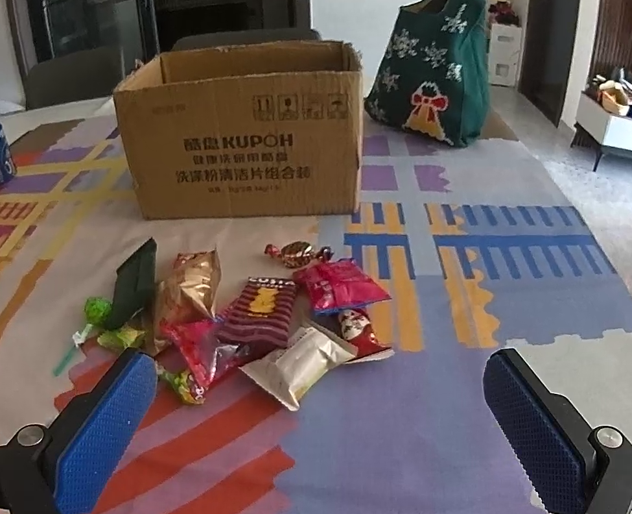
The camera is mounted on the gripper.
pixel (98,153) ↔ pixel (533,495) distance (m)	0.68
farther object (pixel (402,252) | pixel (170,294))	pixel (402,252)
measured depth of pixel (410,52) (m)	0.47
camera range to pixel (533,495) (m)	0.18
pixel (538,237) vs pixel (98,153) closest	pixel (538,237)
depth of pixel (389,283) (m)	0.33
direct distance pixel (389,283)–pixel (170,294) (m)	0.17
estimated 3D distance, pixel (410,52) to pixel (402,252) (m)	0.29
